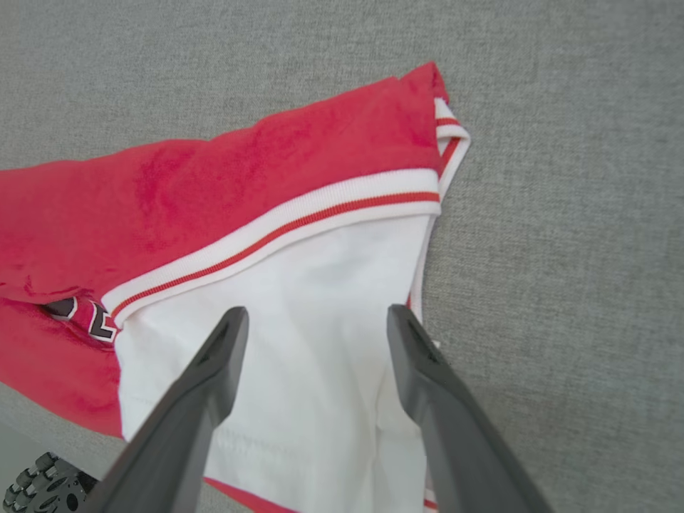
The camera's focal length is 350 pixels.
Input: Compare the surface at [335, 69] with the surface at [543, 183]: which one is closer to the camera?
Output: surface at [543, 183]
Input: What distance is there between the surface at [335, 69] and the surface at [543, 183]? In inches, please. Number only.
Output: 3.9
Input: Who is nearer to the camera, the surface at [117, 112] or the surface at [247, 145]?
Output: surface at [247, 145]
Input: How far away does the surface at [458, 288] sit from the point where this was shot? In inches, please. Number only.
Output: 5.3
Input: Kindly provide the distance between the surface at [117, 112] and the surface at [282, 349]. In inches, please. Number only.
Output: 6.7
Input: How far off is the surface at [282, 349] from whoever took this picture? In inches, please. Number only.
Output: 5.2
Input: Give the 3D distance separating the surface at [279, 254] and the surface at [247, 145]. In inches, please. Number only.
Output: 1.9
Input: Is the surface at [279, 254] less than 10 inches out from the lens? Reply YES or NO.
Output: YES.
